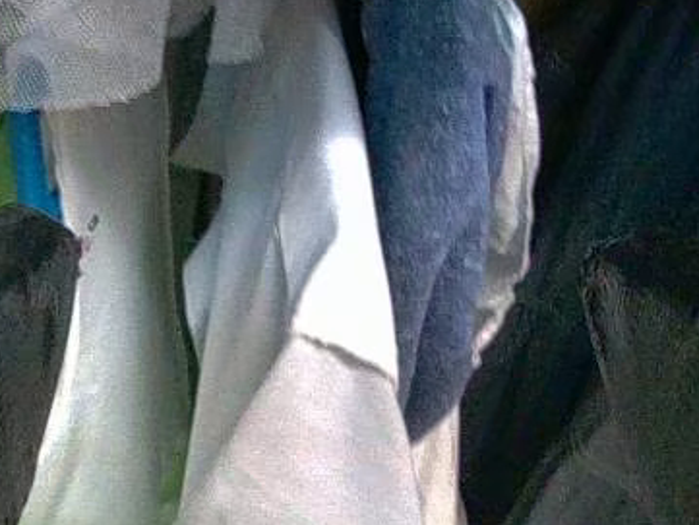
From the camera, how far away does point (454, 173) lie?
191 mm

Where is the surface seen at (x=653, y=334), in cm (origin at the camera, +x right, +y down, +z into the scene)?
(3.2, 0.8, 8.9)

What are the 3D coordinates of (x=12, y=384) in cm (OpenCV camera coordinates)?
(-3.4, 1.2, 7.7)

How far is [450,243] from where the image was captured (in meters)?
0.194

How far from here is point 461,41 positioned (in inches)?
7.39

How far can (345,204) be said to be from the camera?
18.5cm

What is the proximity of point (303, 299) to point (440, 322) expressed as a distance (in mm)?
50

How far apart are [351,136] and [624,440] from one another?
0.370ft

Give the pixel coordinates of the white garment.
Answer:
(285, 494)

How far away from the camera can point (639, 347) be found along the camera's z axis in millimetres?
93

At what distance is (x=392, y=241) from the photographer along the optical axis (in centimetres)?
19.2

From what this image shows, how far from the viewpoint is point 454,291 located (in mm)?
204

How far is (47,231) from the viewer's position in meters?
0.089

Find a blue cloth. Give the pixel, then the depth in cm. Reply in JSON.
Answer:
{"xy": [430, 146], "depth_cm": 19.0}
